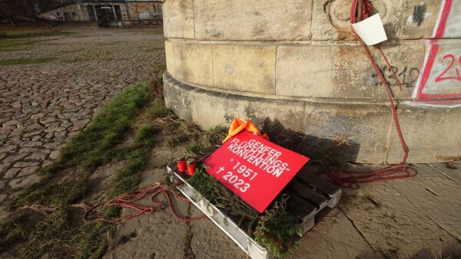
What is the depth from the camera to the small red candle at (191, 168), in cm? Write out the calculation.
Edges: (191, 158), (191, 176)
Real size across the line of sight ≈ 16.6 cm
Apparent size = 176 − 158 = 18 px
Focal length ≈ 260 px
Distance = focal length × real size / apparent size = 260 × 16.6 / 18 = 239.8 cm
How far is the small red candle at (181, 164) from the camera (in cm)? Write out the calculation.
Edges: (181, 157), (184, 172)
Real size across the line of sight ≈ 14.9 cm
Apparent size = √((184 − 181)² + (172 − 157)²) = 15 px
Distance = focal length × real size / apparent size = 260 × 14.9 / 15 = 258.3 cm
